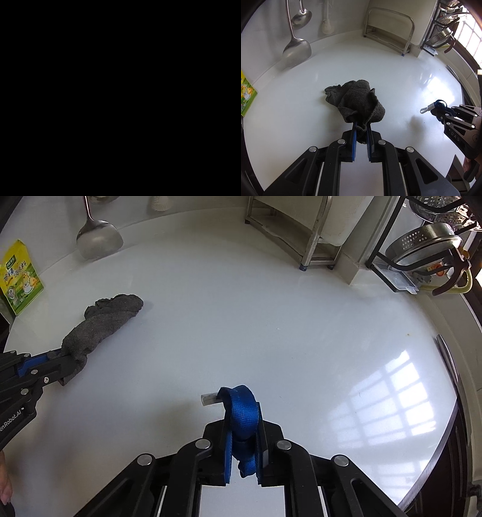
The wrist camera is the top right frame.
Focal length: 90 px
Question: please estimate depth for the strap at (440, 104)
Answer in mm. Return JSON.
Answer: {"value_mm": 135}

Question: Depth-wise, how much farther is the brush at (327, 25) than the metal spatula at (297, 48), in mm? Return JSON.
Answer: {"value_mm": 47}

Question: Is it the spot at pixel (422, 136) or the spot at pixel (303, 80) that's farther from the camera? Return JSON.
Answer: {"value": "spot at pixel (303, 80)"}

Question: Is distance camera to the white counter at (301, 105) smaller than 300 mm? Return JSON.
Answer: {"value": true}

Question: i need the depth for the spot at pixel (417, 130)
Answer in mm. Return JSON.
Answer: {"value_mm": 165}

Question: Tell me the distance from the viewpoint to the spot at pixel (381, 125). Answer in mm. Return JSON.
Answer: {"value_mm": 166}

